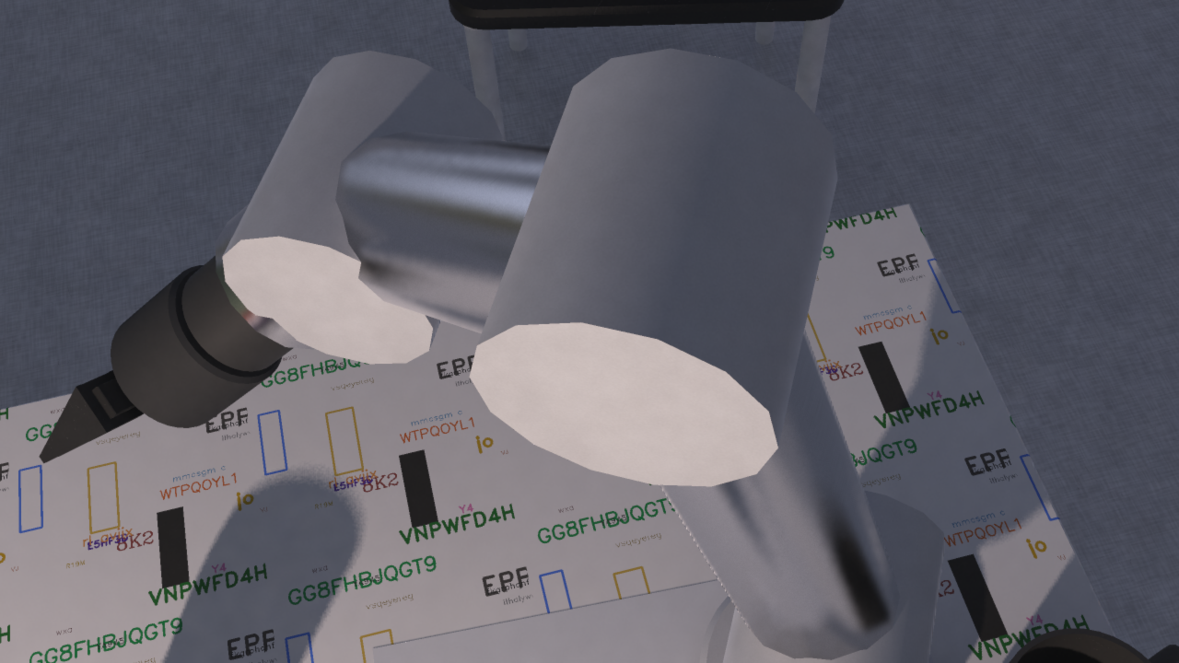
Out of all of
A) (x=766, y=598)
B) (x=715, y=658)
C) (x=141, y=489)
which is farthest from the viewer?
(x=141, y=489)

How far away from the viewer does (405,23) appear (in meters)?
2.024

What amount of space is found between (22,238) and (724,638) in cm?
143.7

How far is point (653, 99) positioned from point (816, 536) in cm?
20.3

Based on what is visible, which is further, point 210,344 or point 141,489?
point 141,489

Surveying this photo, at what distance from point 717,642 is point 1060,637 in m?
0.188

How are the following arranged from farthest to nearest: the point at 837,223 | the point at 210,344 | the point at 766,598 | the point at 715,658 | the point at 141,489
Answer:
the point at 837,223 > the point at 141,489 > the point at 715,658 > the point at 210,344 > the point at 766,598

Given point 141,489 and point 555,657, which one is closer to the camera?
point 555,657

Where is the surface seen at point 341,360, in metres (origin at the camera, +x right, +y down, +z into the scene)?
(-0.174, 0.020, 0.896)

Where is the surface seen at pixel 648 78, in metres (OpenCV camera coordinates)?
(0.019, -0.082, 0.415)

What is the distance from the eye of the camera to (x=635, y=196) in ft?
1.273

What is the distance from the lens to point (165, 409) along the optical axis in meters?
0.665

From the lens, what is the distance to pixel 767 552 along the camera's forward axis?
51.5cm

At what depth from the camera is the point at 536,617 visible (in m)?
0.793

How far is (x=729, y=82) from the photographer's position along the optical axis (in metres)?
0.411

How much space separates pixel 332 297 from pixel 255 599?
0.312m

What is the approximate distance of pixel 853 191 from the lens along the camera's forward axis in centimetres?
181.7

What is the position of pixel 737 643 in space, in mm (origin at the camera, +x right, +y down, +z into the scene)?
(74, 155, 637)

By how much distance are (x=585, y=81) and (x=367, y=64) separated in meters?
0.183

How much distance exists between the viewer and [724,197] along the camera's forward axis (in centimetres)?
39.1

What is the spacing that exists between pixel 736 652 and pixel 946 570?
0.732 feet

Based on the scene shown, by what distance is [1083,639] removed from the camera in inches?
26.72

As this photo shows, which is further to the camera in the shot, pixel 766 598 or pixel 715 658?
pixel 715 658
